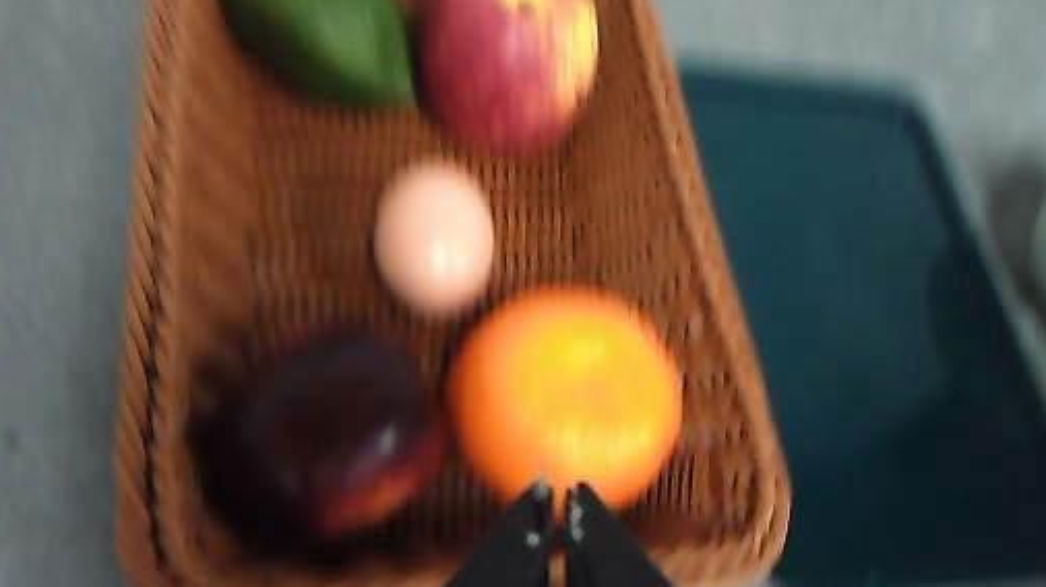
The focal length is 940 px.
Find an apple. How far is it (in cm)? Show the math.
Pixel: (507, 46)
Opposite edges: (424, 19), (592, 84)
Apparent size = sqrt((592 - 424)^2 + (84 - 19)^2) = 180 px
Real size: about 6.8 cm
Depth = focal length * real size / apparent size = 940 * 6.8 / 180 = 35.5 cm
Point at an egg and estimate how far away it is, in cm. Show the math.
Pixel: (437, 234)
Opposite edges: (433, 162), (433, 317)
Apparent size = 317 - 162 = 155 px
Real size: about 5.8 cm
Depth = focal length * real size / apparent size = 940 * 5.8 / 155 = 35.2 cm
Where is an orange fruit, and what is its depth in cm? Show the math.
Pixel: (567, 393)
Opposite edges: (447, 385), (682, 402)
Apparent size = sqrt((682 - 447)^2 + (402 - 385)^2) = 236 px
Real size: about 7.6 cm
Depth = focal length * real size / apparent size = 940 * 7.6 / 236 = 30.3 cm
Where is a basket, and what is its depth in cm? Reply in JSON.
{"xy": [189, 331], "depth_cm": 27.9}
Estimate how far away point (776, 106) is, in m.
0.484
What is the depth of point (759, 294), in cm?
42.2
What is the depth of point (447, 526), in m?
0.317
